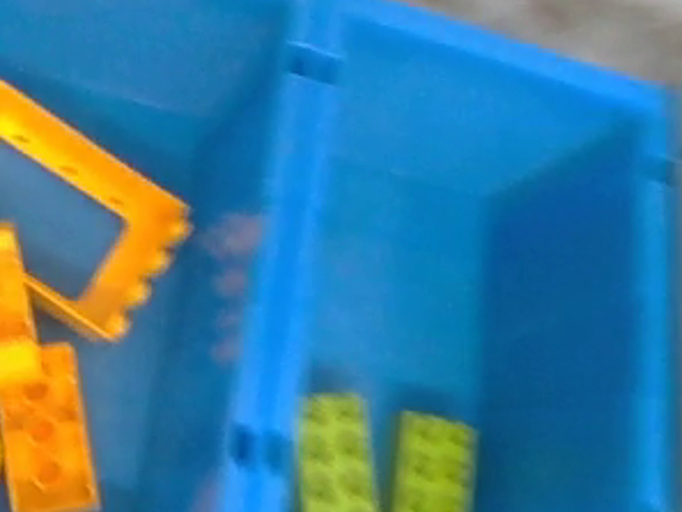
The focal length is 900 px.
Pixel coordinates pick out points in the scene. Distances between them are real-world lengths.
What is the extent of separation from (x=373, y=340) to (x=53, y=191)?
0.16m

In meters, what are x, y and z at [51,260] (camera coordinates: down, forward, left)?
(0.002, 0.371, 0.123)

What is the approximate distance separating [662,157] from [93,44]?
232 mm

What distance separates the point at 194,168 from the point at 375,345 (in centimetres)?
11.7

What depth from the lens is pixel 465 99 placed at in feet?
1.26

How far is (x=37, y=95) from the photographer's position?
1.257 ft

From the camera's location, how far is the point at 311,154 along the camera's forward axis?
1.022 feet

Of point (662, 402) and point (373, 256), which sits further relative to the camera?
point (373, 256)

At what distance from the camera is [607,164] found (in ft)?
1.30

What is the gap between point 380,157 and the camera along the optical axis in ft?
1.43

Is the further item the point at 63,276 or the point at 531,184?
the point at 531,184

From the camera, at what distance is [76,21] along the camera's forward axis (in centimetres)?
34.5

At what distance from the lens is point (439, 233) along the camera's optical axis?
0.46 meters

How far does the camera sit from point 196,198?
0.39m

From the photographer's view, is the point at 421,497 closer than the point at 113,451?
No

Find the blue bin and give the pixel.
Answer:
(246, 288)

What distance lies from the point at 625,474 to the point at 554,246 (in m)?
0.11

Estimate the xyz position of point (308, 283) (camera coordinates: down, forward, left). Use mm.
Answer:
(9, 299, 11)
